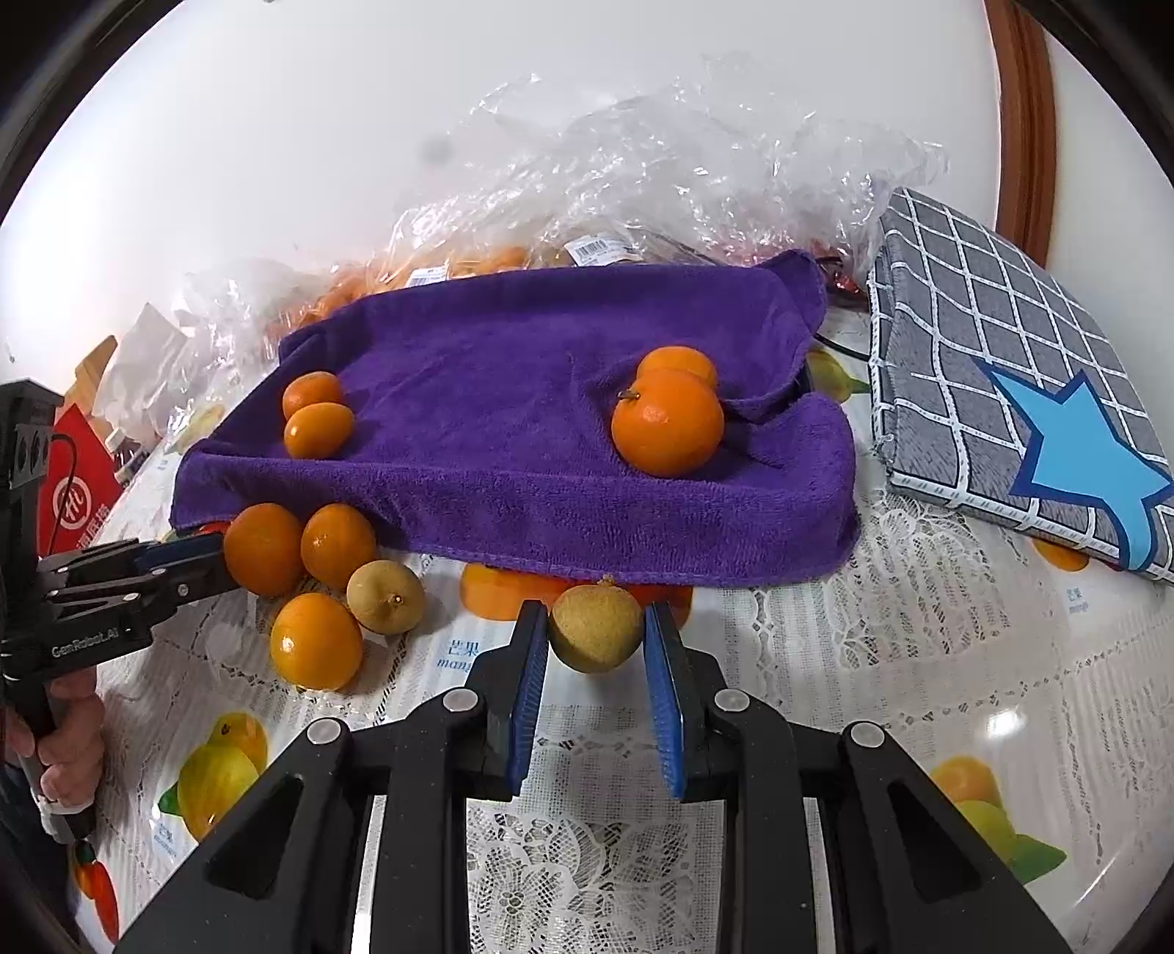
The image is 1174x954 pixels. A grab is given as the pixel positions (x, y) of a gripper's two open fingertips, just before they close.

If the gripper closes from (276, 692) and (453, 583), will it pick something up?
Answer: Yes

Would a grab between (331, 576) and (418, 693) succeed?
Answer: No

